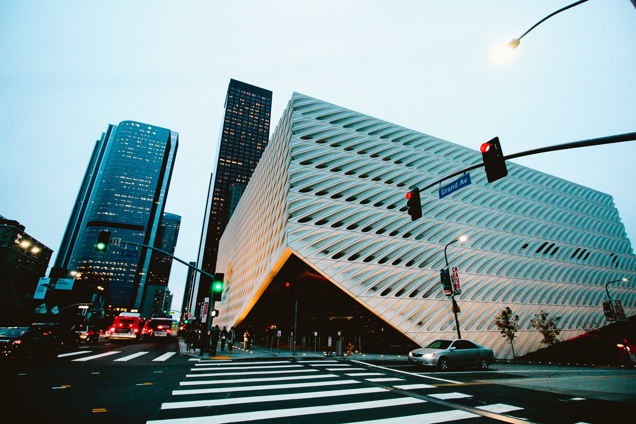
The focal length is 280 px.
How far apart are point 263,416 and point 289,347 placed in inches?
1039

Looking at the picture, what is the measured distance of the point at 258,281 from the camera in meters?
31.8

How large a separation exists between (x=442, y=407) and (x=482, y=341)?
93.1 feet

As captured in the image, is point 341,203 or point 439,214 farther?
point 439,214

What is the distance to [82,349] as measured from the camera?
19.9 m

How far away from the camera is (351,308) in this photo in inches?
1193

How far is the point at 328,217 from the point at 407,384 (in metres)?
19.0

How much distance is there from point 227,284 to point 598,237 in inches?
2745

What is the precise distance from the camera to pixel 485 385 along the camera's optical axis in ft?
33.3

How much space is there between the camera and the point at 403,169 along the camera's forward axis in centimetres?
3347

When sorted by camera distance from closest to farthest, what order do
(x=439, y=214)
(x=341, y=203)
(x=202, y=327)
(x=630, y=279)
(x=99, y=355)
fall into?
(x=99, y=355)
(x=202, y=327)
(x=341, y=203)
(x=439, y=214)
(x=630, y=279)

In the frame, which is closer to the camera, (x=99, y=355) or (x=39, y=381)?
(x=39, y=381)

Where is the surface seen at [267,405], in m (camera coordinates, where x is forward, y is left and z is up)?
(6.46, 1.15, -4.44)

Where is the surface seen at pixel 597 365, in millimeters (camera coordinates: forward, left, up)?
(23234, -23008, -12630)

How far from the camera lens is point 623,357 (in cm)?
2475

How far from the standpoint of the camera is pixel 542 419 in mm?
6086

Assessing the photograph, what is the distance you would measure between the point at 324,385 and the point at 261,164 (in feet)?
141

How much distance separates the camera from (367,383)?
383 inches

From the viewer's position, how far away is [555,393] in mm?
8828

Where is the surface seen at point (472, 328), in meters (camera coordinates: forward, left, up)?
(29.50, -16.18, -12.15)

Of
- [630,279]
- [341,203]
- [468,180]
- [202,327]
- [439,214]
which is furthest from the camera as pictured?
[630,279]

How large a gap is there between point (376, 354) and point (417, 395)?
18046 mm

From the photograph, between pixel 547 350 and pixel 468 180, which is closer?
pixel 468 180
